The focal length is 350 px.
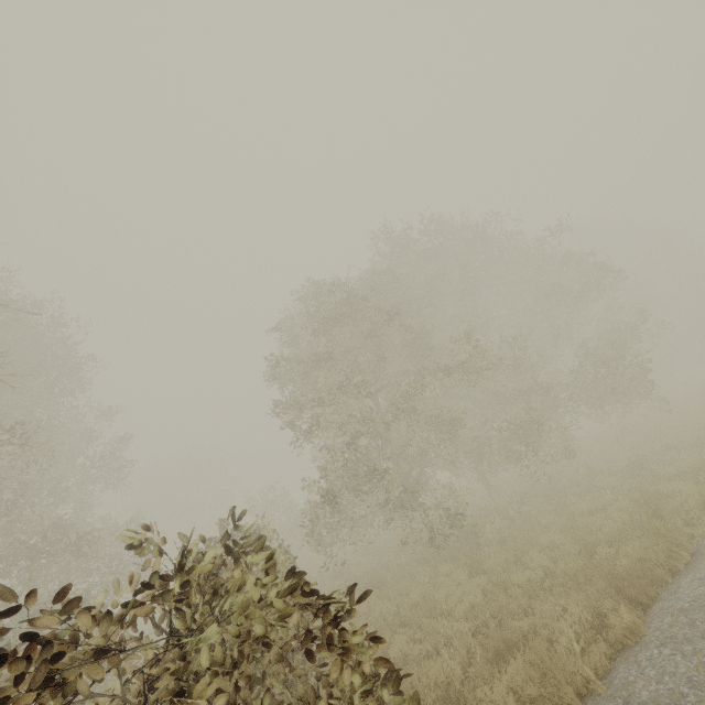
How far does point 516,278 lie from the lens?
67.1ft

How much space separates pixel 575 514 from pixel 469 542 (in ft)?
10.6

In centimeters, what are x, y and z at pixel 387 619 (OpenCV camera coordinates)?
(77, 595, 785)

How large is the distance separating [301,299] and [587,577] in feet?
43.0

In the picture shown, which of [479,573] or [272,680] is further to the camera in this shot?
[479,573]

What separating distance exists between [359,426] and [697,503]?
27.7 feet

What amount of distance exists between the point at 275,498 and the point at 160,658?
27.4 metres

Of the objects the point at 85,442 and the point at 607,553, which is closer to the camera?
the point at 607,553

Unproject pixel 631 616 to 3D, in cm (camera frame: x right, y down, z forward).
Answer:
(354, 334, 446)

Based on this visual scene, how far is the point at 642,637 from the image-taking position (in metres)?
4.36

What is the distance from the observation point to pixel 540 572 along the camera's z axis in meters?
7.02

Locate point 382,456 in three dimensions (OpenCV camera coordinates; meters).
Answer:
(0.96, 3.30, 11.16)

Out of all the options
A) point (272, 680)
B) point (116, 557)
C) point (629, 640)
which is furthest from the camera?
point (116, 557)

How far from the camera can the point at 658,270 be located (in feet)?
113

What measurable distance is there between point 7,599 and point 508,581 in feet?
26.7

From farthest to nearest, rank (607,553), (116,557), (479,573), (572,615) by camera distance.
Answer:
(116,557), (479,573), (607,553), (572,615)

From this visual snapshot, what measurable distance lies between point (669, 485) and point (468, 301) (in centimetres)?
1241

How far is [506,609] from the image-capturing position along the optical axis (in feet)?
21.1

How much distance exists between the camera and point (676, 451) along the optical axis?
11828 millimetres

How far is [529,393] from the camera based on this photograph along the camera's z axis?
50.0 feet

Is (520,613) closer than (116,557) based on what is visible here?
Yes

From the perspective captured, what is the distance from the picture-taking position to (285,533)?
27.5 meters

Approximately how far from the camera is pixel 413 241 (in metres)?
18.4
